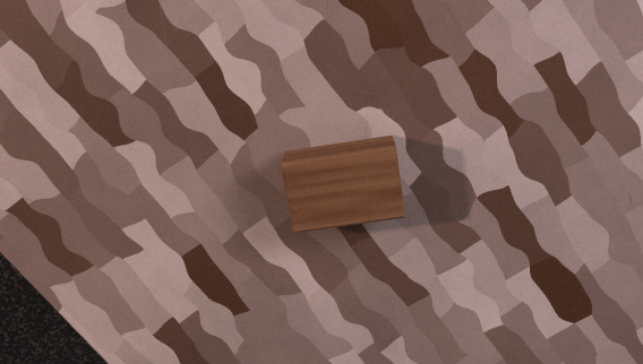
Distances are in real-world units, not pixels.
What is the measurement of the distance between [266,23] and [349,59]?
42mm

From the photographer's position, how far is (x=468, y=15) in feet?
0.88

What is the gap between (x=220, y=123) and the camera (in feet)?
0.95

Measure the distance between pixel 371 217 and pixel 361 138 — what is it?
41mm

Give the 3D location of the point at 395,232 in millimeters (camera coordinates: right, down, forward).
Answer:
(38, 26, 302)

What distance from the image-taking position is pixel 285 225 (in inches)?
11.94

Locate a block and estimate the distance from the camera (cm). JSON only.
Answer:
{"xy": [343, 184], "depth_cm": 26.8}

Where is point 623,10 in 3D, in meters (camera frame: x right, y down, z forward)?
(0.139, -0.079, 0.266)

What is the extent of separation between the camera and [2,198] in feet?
1.00

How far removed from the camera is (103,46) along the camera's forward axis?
0.920 ft

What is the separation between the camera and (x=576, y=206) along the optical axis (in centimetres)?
29.4

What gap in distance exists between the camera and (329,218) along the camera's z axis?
0.897 feet

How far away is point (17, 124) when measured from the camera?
29.3 cm

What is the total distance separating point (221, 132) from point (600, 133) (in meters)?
0.18
